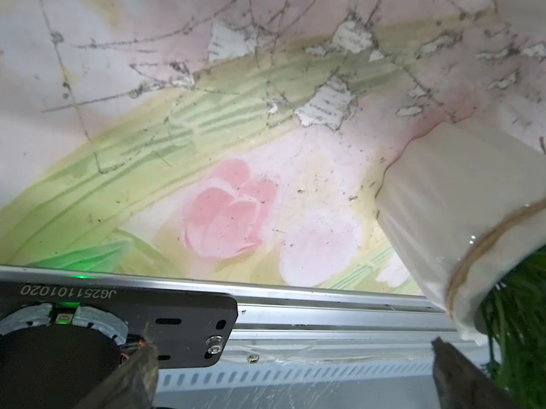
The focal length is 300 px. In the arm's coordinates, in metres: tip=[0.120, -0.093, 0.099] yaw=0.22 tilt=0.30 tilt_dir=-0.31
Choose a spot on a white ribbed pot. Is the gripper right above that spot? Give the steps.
White ribbed pot: at (472, 190)
Going straight down, the gripper lands at: (255, 197)
Offset right in the picture: about 0.094 m
Offset up in the picture: about 0.021 m
Picture right, in the arm's axes = (cos(yaw), sin(yaw)) = (cos(0.22), sin(0.22)) = (0.976, 0.218)
Picture up, in the arm's axes = (-sin(yaw), cos(yaw)) = (-0.218, 0.976)
Move = offset right * picture right + offset up * picture up = 0.094 * (0.976, 0.218) + 0.021 * (-0.218, 0.976) = (0.087, 0.041) m
New position = tip + move = (0.120, -0.093) + (0.087, 0.041) = (0.207, -0.052) m
Length of the move = sqrt(0.087^2 + 0.041^2) = 0.096 m
Lined up (within 0.02 m)? 0.096 >= 0.02, so no
